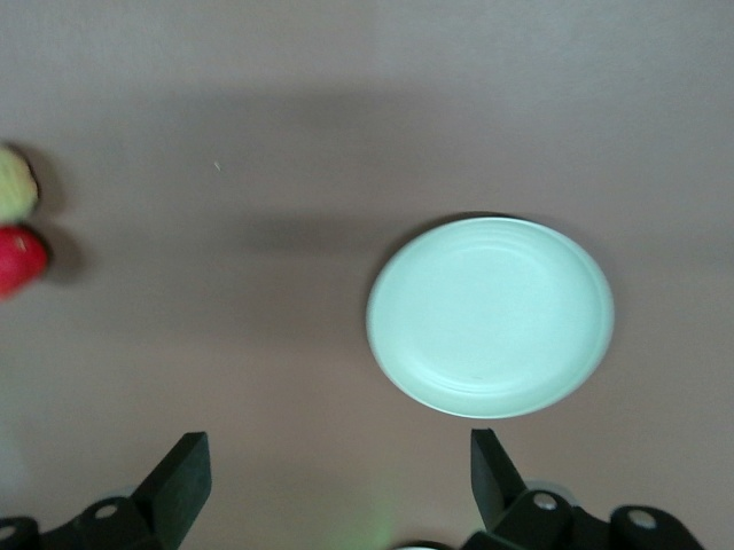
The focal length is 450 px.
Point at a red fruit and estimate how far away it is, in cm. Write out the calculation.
Location: (24, 254)
Endpoints: (24, 229), (24, 285)
Size in the image = 285 − 229 = 56 px
Actual size ≈ 5.8 cm
Distance from the camera = focal length × actual size / size in the image = 450 × 5.8 / 56 = 46.6 cm
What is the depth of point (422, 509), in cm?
58.8
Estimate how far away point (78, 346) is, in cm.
54.4
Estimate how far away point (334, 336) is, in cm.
48.6
